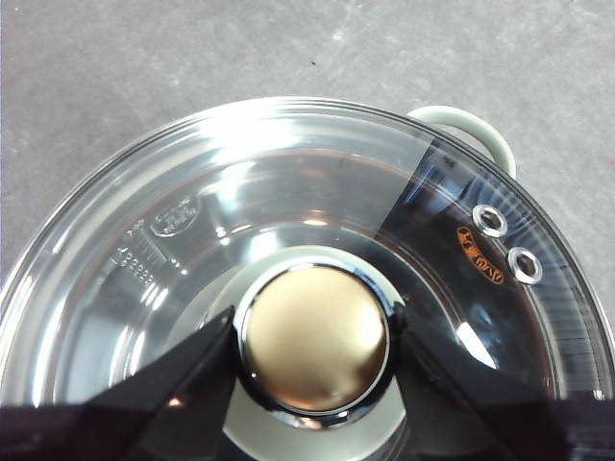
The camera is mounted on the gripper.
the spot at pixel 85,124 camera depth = 36 centimetres.
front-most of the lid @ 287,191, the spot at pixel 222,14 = The lid @ 287,191.
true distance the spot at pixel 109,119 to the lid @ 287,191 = 22 centimetres.
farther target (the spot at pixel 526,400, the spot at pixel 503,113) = The spot at pixel 503,113.
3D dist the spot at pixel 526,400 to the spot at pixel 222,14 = 43 centimetres.
